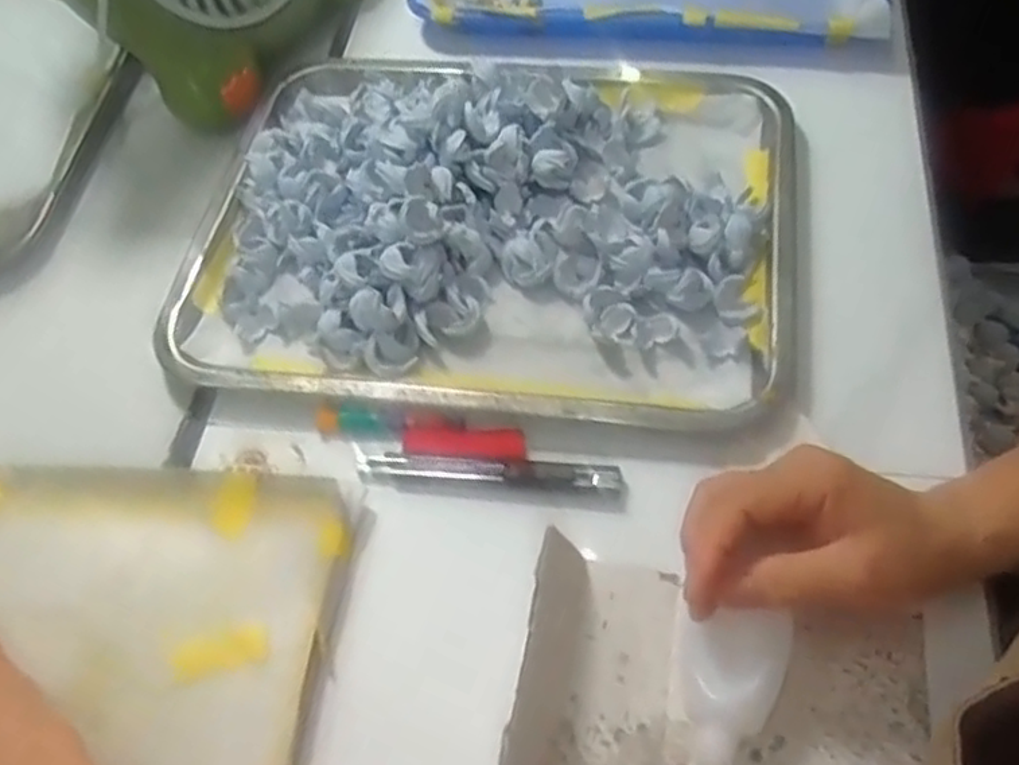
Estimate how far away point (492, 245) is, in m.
0.48
